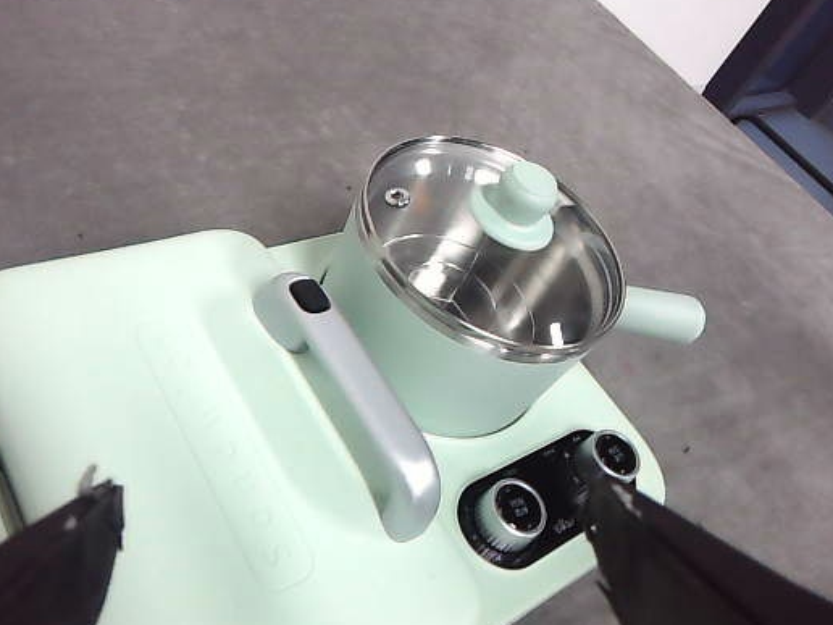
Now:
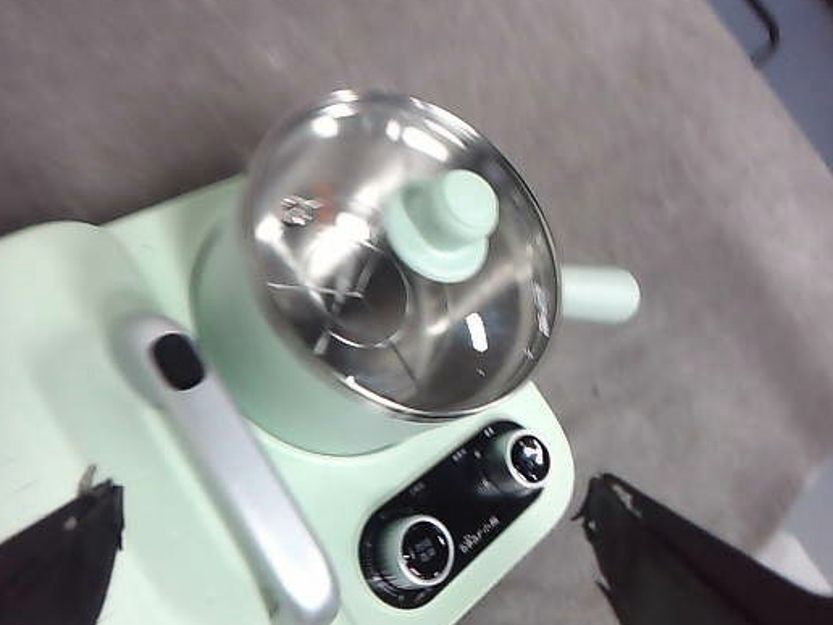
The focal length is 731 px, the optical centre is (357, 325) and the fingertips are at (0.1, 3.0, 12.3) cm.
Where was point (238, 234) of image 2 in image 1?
[353, 220]
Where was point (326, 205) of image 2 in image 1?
[423, 238]
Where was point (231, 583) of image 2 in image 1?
[348, 483]
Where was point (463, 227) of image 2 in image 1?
[531, 196]
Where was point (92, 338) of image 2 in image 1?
[243, 301]
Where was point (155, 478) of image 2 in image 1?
[290, 400]
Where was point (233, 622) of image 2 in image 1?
[349, 512]
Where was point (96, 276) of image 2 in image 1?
[246, 262]
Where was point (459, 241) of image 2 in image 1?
[529, 211]
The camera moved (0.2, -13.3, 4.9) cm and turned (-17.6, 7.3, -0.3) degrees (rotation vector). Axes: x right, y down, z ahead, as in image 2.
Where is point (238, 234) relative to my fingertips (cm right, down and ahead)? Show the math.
In image 1: (353, 220)
Lens distortion: small
Corrected for the turn = (353, 220) rotated by (17.6, -7.3, 0.3) degrees = (255, -31)
Parallax in y = -31 - 234 = -265 px
Pixels from centre = -31 - 325 = -356 px
Depth = (focal length · move down - pixels from centre · move ahead) / parallax = (731 · (-13.3) - (-356) · 4.9) / (-265) = (-9722.3 - (-1744.4)) / (-265) = -7977.9 / (-265) = 30.1 cm
Right of the camera = (x - centre x) · depth / focal length = (238 - 357) · 30.1 / 731 = -4.9 cm
Down from the camera = (y - centre y) · depth / focal length = (234 - 325) · 30.1 / 731 = -3.7 cm
Offset = (right, down, depth) - fingertips = (-4.9, -3.7, 30.1) - (0.1, 3.0, 12.3) = (-5.0, -6.7, 17.8) cm
Is that point where the fingertips would close? no
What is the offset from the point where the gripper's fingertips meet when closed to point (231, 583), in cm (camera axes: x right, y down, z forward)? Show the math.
In image 1: (348, 483)
Lens distortion: small
Corrected for the turn = (348, 483) rotated by (17.6, -7.3, 0.3) degrees = (254, 256)
Parallax in y = 256 - 583 = -327 px
Pixels from centre = 256 - 325 = -69 px
Depth = (focal length · move down - pixels from centre · move ahead) / parallax = (731 · (-13.3) - (-69) · 4.9) / (-327) = (-9722.3 - (-338.1)) / (-327) = -9384.2 / (-327) = 28.7 cm
Right of the camera = (x - centre x) · depth / focal length = (231 - 357) · 28.7 / 731 = -4.9 cm
Down from the camera = (y - centre y) · depth / focal length = (583 - 325) · 28.7 / 731 = 10.1 cm
Offset = (right, down, depth) - fingertips = (-4.9, 10.1, 28.7) - (0.1, 3.0, 12.3) = (-5.0, 7.1, 16.4) cm
Is that point where the fingertips would close? no
